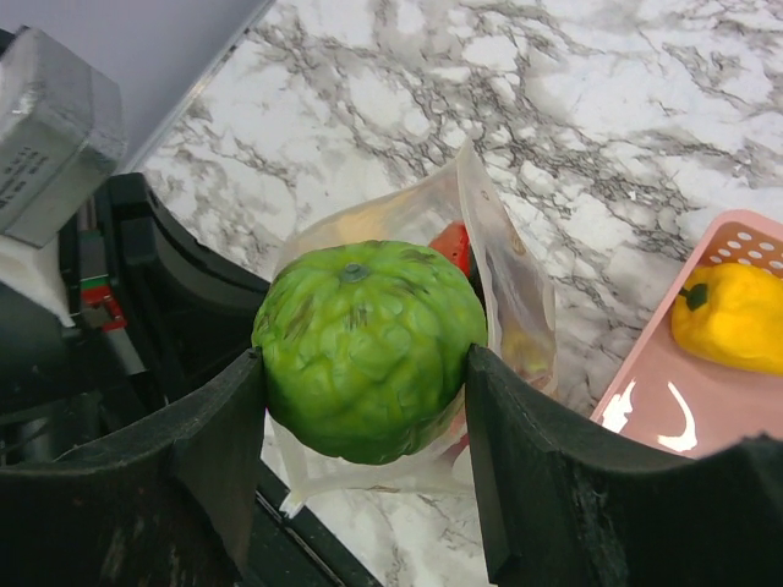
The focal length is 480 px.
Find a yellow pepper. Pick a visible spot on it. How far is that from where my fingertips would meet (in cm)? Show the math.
Where the fingertips would meet: pixel (376, 360), depth ≈ 14.9 cm
Yellow pepper: pixel (727, 314), depth ≈ 31.9 cm
Forward = object depth - fingertip depth = 31.9 - 14.9 = 17.0 cm
Right of the fingertips ≈ 22.9 cm
Down from the fingertips ≈ -0.7 cm
Distance = sqrt(forward^2 + right^2 + down^2) = sqrt(17.0^2 + 22.9^2 + (-0.7)^2) = 28.5 cm
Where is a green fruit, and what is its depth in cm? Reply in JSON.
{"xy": [365, 329], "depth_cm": 12.6}
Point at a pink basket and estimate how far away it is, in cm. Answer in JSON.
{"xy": [683, 404], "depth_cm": 37.6}
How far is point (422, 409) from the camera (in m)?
0.13
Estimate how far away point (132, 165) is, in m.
0.58
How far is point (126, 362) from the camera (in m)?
0.17
